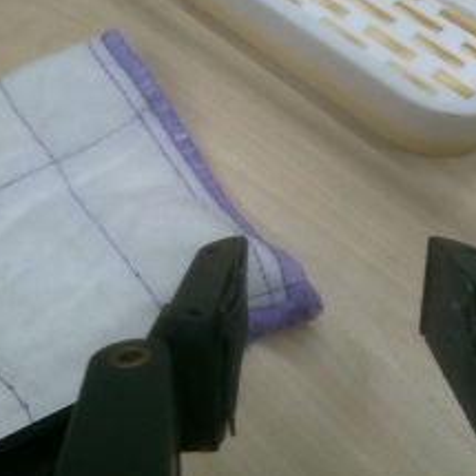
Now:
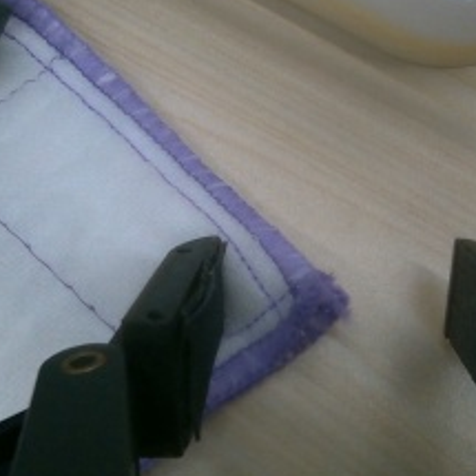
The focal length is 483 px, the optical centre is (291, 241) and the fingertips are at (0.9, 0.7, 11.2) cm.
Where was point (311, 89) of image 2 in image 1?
[326, 159]
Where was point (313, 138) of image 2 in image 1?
[322, 193]
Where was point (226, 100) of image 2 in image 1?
[263, 160]
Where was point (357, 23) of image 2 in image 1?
[366, 116]
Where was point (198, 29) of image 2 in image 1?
[250, 106]
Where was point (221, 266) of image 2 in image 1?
[246, 265]
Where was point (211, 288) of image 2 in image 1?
[242, 287]
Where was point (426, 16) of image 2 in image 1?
[413, 119]
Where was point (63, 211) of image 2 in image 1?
[135, 218]
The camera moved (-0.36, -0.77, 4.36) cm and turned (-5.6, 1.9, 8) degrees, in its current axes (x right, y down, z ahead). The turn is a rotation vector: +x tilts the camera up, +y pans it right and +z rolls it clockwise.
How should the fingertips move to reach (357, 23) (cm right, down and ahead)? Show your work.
In image 1: (366, 116)
Lens distortion: small
Corrected for the turn = (366, 116) rotated by (5.6, -1.9, -8) degrees = (330, 56)
Disparity in y = 56 − 23 = 33 px
Pixels from centre = 56 − 241 = -185 px
Depth = (focal length × move down − pixels from centre × move ahead) ÷ disparity = (483 × (-0.77) − (-185) × 4.36) ÷ 33 = (-371.91 − (-806.6)) ÷ 33 = 434.69 ÷ 33 = 13.2 cm
Right of the camera = (x − centre x) × depth ÷ focal length = (357 − 291) × 13.2 ÷ 483 = 1.8 cm
Down from the camera = (y − centre y) × depth ÷ focal length = (23 − 241) × 13.2 ÷ 483 = -6.0 cm
From the fingertips = (right, down, depth) − fingertips = (1.8, -6.0, 13.2) − (0.9, 0.7, 11.2) = (0.9, -6.7, 2.0) cm
Between the fingers? no
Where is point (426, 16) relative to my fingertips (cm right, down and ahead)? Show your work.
In image 1: (413, 119)
Lens distortion: small
Corrected for the turn = (413, 119) rotated by (5.6, -1.9, -8) degrees = (378, 53)
Disparity in x = 378 − 426 = -48 px
Pixels from centre = 378 − 291 = 87 px
Depth = (focal length × move right − pixels from centre × move ahead) ÷ disparity = (483 × (-0.36) − 87 × 4.36) ÷ (-48) = (-173.88 − 379.32) ÷ (-48) = -553.2 ÷ (-48) = 11.5 cm
Right of the camera = (x − centre x) × depth ÷ focal length = (426 − 291) × 11.5 ÷ 483 = 3.2 cm
Down from the camera = (y − centre y) × depth ÷ focal length = (16 − 241) × 11.5 ÷ 483 = -5.4 cm
From the fingertips = (right, down, depth) − fingertips = (3.2, -5.4, 11.5) − (0.9, 0.7, 11.2) = (2.3, -6.1, 0.3) cm
Between the fingers? no
